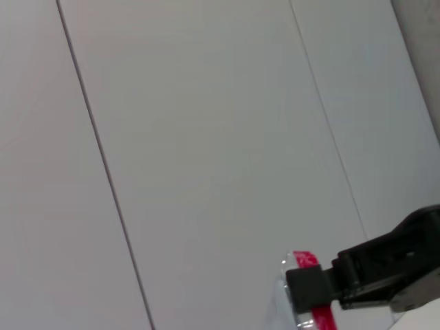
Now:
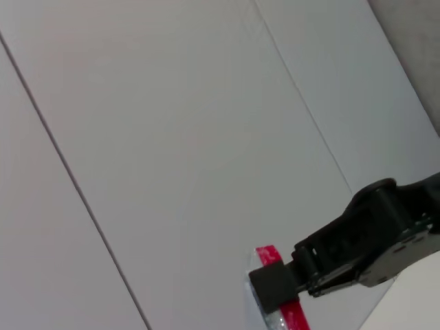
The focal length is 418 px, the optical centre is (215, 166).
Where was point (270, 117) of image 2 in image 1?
[299, 137]
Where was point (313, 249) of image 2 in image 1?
[356, 259]
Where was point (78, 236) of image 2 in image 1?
[101, 215]
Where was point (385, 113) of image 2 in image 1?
[409, 156]
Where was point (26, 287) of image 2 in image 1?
[44, 254]
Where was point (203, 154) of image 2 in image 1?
[230, 160]
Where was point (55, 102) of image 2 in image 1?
[102, 84]
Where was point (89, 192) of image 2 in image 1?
[118, 175]
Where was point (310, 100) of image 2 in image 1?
[340, 129]
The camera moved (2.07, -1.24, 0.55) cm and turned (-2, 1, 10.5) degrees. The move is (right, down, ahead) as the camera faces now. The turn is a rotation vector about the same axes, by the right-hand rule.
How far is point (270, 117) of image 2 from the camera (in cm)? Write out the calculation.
Match in image 1: (299, 137)
Lens distortion: small
Without the rotation = (299, 137) rotated by (2, -1, -10.5) degrees = (284, 108)
Shift in x = 284 - 270 = 14 px
Pixels from centre = 284 - 215 = 69 px
Depth = (focal length * move right - pixels from centre * move ahead) / shift = (418 * 2.07 - 69 * 0.55) / 14 = (865.26 - 37.95) / 14 = 827.31 / 14 = 59.1 cm
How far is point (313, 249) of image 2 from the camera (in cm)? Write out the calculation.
Match in image 1: (356, 259)
Lens distortion: small
Without the rotation = (356, 259) rotated by (2, -1, -10.5) degrees = (360, 217)
Shift in x = 360 - 313 = 47 px
Pixels from centre = 360 - 215 = 145 px
Depth = (focal length * move right - pixels from centre * move ahead) / shift = (418 * 2.07 - 145 * 0.55) / 47 = (865.26 - 79.75) / 47 = 785.51 / 47 = 16.7 cm
